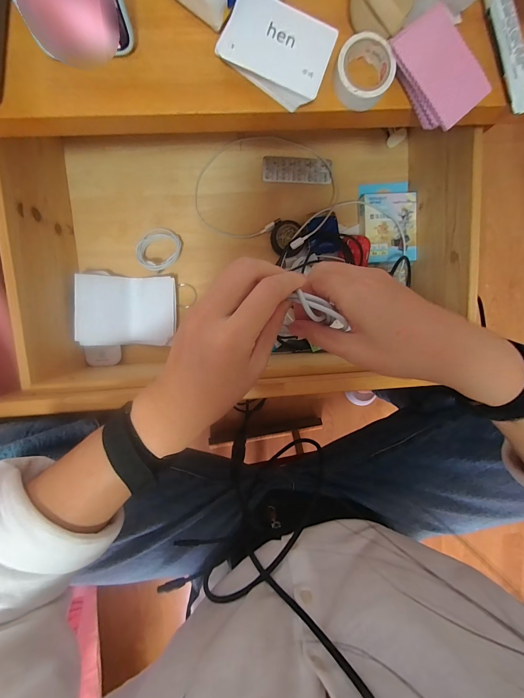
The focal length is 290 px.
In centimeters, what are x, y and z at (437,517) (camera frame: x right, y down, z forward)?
(23.1, 22.2, 38.1)

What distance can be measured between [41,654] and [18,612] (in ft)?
0.11

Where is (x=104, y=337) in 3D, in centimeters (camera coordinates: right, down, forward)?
(-24.6, -1.8, 45.4)

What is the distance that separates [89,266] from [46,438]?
28.2 cm

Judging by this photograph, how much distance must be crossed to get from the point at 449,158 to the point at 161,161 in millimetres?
419

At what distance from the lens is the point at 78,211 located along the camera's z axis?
18.04 inches

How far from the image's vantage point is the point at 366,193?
475 millimetres

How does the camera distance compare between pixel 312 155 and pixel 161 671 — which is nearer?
pixel 161 671

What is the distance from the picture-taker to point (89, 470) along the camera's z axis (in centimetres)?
21.3

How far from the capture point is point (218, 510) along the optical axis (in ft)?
1.38

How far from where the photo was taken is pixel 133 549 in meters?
0.33

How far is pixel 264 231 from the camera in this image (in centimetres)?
47.0

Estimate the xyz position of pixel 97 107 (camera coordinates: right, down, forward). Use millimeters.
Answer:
(-153, -224, 269)

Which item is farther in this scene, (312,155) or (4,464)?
(312,155)

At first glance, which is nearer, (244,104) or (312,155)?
(244,104)

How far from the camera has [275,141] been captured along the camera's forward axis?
464 millimetres

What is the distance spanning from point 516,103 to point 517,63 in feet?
0.10

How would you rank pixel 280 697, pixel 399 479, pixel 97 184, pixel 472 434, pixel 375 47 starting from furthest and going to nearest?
pixel 97 184, pixel 399 479, pixel 472 434, pixel 375 47, pixel 280 697

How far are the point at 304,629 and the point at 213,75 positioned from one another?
49.2 cm

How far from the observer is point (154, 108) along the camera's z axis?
10.60 inches

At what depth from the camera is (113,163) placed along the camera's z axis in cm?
45.5

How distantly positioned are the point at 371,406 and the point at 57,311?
73.8cm

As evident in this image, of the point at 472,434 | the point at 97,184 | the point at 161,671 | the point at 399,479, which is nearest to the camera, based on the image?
the point at 161,671
